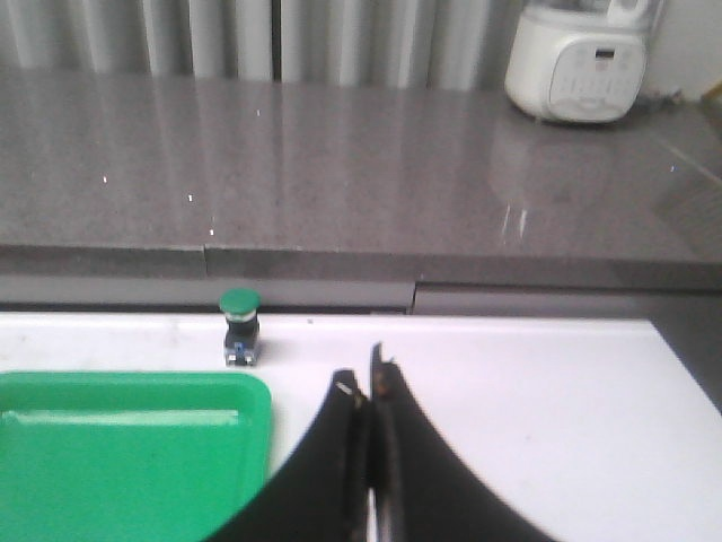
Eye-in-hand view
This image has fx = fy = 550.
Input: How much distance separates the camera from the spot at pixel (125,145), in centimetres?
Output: I'd estimate 76.4 cm.
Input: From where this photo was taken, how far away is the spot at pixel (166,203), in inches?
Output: About 24.9 in from the camera.
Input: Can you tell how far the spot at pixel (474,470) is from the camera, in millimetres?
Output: The camera is 474 mm from the spot at pixel (474,470).
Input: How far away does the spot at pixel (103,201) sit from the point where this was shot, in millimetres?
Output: Around 628 mm.
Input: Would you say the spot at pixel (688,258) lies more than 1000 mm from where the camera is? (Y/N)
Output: N
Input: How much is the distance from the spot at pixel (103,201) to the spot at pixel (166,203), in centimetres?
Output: About 6.9 cm, straight-line.
